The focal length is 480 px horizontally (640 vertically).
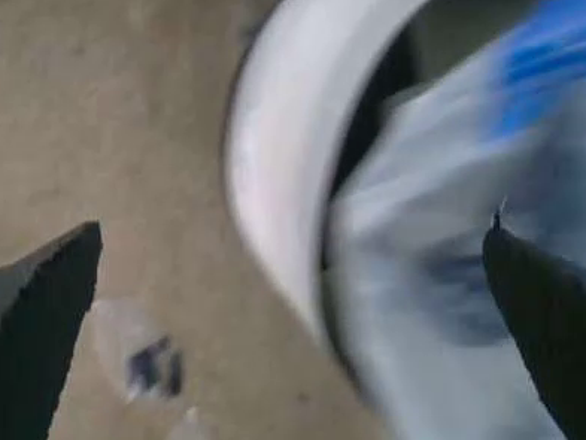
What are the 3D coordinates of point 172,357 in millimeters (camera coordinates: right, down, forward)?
(-137, 116, 534)

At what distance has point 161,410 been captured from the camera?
0.526 m

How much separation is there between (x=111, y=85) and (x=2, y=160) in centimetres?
12.6

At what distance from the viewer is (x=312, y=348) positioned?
0.620 m

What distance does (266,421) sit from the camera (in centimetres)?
58.5

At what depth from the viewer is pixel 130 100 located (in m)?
0.526

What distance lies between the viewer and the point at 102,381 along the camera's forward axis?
49.7 cm

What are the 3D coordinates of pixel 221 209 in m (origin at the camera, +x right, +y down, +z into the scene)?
(-0.086, -0.009, 0.570)

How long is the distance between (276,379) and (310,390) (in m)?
0.051

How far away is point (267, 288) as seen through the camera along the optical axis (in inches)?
23.42

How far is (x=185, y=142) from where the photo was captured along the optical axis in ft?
1.815

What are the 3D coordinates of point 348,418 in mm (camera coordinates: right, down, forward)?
(71, 195, 640)

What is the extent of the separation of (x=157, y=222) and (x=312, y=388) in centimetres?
25.1

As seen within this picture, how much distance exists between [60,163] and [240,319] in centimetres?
24.1

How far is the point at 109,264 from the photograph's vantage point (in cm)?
50.9

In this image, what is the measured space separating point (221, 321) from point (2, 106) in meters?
0.290

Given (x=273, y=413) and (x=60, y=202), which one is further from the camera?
(x=273, y=413)

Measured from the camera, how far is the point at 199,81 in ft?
1.845

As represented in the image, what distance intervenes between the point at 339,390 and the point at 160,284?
0.259 metres
